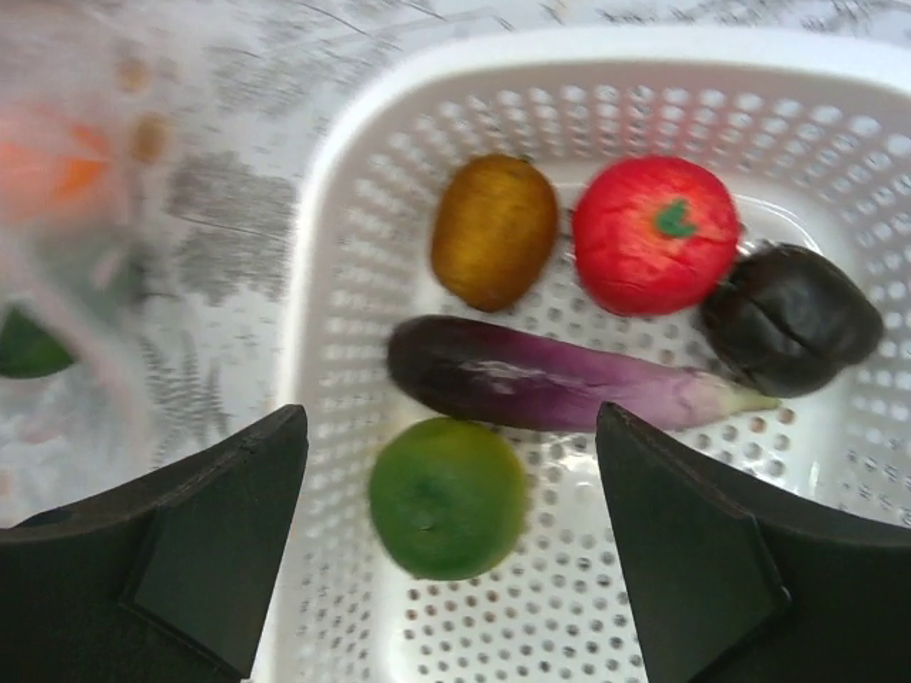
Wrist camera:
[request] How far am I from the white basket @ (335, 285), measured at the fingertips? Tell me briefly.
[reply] roughly 4.1 in
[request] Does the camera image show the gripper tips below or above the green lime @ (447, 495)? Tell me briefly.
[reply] In the camera image, the gripper tips are above the green lime @ (447, 495).
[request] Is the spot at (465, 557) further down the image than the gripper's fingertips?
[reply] yes
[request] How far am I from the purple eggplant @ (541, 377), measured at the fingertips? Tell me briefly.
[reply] roughly 3.6 in
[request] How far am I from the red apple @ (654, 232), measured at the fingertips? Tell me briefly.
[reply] roughly 4.0 in
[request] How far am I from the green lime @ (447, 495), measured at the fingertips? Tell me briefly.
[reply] roughly 3.8 in
